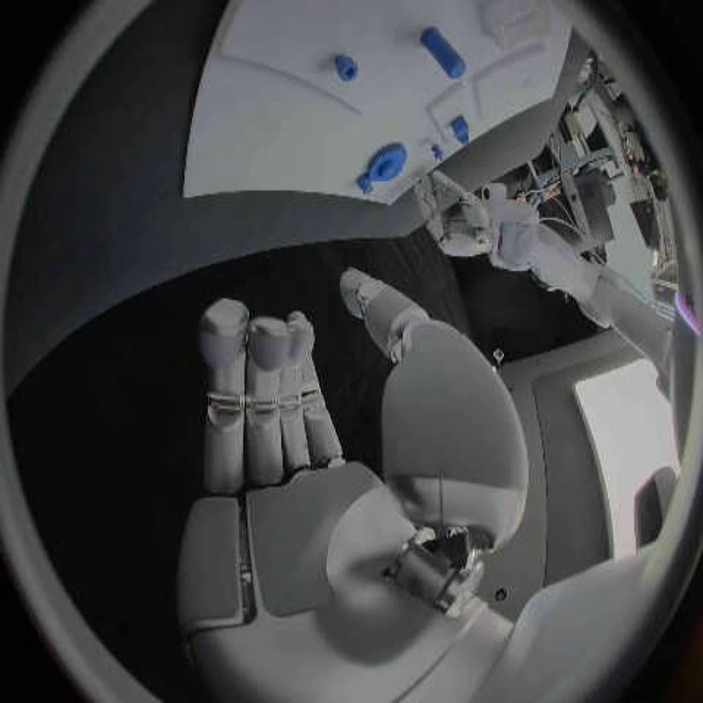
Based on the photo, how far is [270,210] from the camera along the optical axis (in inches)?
9.07

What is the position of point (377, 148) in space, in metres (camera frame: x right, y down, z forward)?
(0.040, -0.210, 0.201)

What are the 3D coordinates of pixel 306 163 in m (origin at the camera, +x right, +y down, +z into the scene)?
(-0.045, -0.171, 0.182)

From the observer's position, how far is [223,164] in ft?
0.40

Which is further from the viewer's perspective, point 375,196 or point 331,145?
point 375,196

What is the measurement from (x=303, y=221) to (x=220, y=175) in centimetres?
19.0

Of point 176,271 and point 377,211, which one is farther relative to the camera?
point 377,211

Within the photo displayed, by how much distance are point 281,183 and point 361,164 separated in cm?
11.0

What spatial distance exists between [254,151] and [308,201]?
136mm

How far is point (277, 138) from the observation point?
0.13 m

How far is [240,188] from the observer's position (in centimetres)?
16.3

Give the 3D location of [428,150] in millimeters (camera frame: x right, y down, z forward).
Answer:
(132, -260, 237)

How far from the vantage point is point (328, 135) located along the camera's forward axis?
6.11 inches

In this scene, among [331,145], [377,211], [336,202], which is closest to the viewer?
[331,145]

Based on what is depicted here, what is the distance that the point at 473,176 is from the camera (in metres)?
0.40

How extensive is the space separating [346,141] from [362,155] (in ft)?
0.14

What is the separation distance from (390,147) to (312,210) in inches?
5.73

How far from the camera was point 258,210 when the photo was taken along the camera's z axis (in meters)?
0.22

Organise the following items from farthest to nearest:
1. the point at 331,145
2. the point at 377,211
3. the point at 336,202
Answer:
the point at 377,211 > the point at 336,202 > the point at 331,145

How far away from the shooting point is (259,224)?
247 millimetres

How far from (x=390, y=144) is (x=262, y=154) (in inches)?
6.52

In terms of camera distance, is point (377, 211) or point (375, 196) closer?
point (375, 196)

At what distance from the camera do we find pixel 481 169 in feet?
1.21
